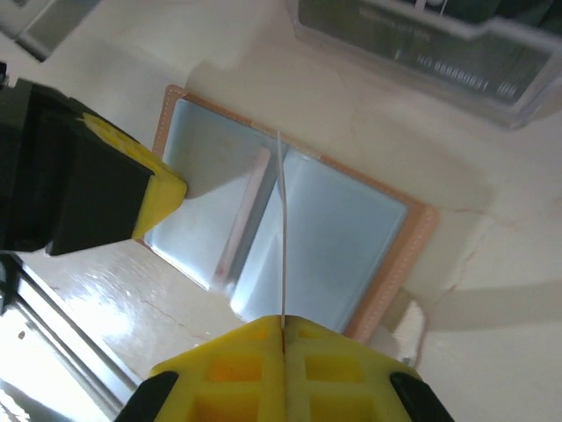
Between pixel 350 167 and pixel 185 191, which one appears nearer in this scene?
pixel 350 167

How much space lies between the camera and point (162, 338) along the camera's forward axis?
0.794 ft

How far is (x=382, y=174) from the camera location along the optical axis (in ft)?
0.509

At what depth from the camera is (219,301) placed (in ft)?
0.696

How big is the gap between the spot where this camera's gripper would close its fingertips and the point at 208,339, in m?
0.144

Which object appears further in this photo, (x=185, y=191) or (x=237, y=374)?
(x=185, y=191)

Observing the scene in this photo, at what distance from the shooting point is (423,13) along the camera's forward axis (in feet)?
0.366

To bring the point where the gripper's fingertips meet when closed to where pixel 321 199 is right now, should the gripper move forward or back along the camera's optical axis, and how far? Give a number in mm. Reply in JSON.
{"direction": "forward", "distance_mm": 68}

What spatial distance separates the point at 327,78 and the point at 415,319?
118 mm

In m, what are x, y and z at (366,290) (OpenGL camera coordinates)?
(0.040, -0.037, -0.159)

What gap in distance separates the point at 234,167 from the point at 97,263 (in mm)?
157

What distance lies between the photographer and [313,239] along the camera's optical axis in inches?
6.52

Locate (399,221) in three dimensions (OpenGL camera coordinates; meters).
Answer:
(0.052, -0.004, -0.151)

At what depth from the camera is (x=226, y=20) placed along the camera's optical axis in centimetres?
17.9

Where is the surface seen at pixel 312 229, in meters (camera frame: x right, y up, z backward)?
(0.016, -0.009, -0.165)

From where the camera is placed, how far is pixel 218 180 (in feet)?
0.606

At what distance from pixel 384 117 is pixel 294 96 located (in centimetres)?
4.5

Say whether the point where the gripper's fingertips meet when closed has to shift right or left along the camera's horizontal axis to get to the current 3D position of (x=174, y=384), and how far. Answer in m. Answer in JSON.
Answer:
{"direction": "left", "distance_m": 0.020}

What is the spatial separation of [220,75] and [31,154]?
101mm

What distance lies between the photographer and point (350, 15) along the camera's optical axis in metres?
0.133

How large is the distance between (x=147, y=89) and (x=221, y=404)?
0.201m

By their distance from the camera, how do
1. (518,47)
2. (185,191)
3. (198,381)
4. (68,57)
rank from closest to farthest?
(198,381) < (518,47) < (185,191) < (68,57)

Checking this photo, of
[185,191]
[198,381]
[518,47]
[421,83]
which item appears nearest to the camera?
[198,381]

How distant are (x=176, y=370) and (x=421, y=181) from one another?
12.4 cm

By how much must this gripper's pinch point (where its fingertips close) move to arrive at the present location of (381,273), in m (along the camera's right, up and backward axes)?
(0.045, 0.005, -0.062)

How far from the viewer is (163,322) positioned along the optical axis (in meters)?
0.238

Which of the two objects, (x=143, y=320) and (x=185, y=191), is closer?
(x=185, y=191)
